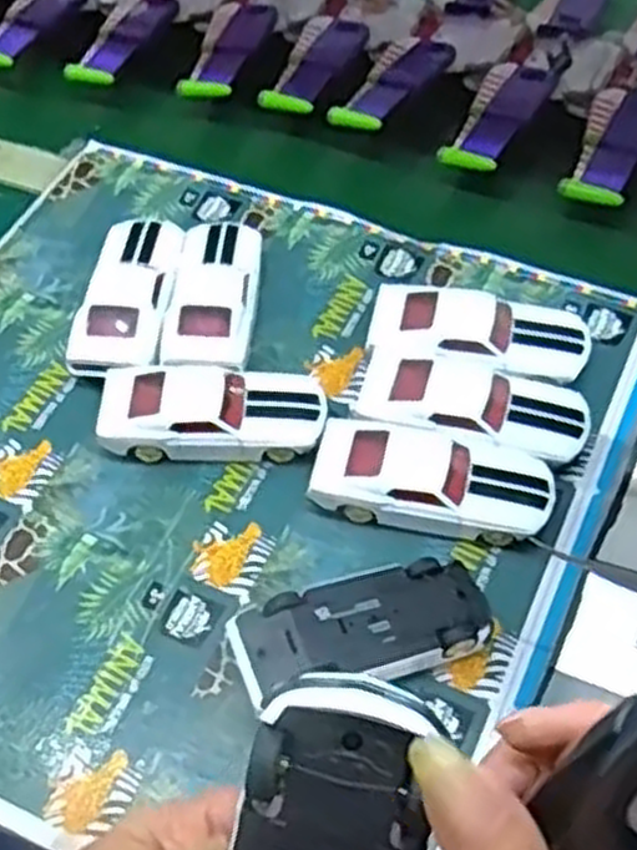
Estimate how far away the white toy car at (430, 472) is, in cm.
52.0
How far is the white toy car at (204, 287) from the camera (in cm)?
60.7
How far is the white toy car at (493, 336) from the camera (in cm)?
57.5
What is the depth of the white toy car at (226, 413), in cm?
55.4
